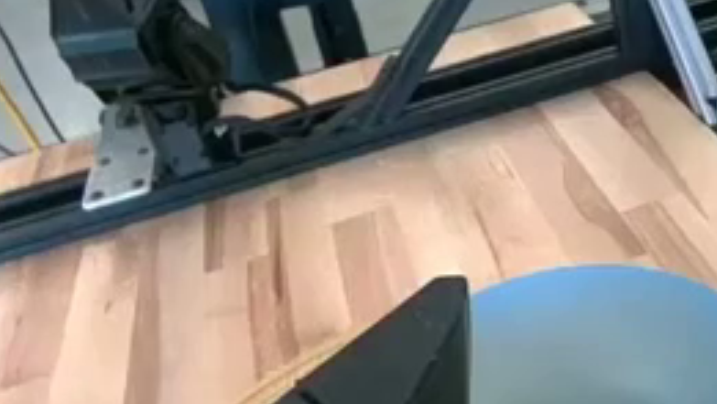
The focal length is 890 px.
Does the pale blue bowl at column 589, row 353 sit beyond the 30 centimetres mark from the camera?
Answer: Yes.
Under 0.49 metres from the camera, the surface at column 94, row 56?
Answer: No.
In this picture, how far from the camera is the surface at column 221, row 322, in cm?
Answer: 56.8 centimetres.
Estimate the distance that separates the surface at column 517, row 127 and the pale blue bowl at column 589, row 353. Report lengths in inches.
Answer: 11.6 inches.
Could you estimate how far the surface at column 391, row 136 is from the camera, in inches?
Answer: 27.3 inches.
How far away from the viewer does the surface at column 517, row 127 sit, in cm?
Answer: 66.9 centimetres.
